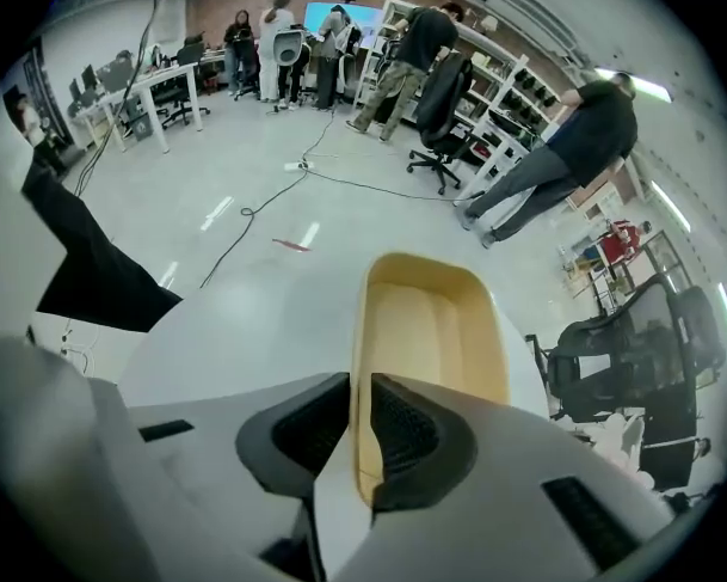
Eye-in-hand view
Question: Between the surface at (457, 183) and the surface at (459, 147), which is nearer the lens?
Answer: surface at (459, 147)

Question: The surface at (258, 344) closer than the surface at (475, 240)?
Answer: yes

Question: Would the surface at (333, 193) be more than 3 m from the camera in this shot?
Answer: no

